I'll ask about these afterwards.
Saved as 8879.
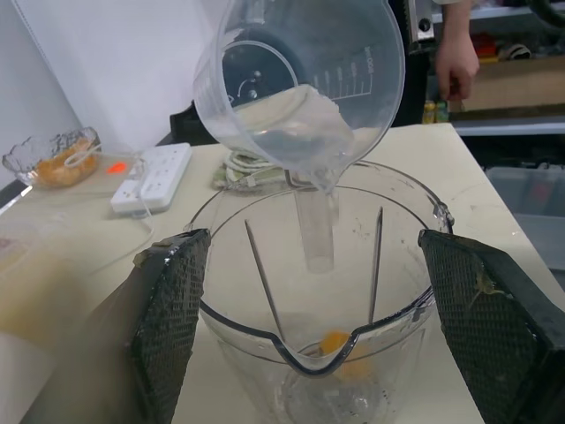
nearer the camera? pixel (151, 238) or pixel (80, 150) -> pixel (151, 238)
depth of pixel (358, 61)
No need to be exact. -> 0.17 metres
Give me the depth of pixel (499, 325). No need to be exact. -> 0.07 metres
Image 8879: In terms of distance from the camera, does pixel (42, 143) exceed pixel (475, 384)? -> yep
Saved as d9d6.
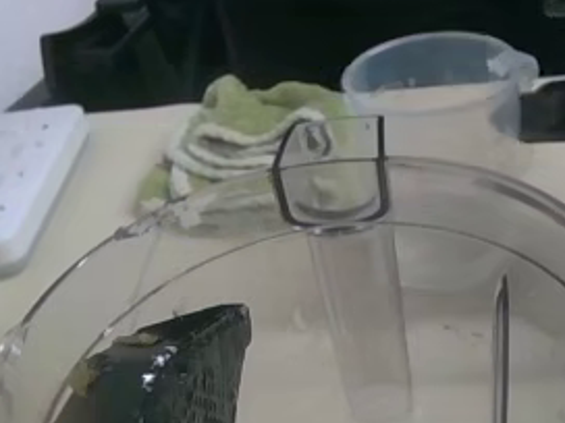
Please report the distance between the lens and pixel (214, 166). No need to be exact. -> 0.57 metres
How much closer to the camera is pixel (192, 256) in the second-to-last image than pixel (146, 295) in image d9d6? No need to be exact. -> 0.12 metres
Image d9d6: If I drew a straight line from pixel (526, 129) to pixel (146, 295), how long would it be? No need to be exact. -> 0.27 metres
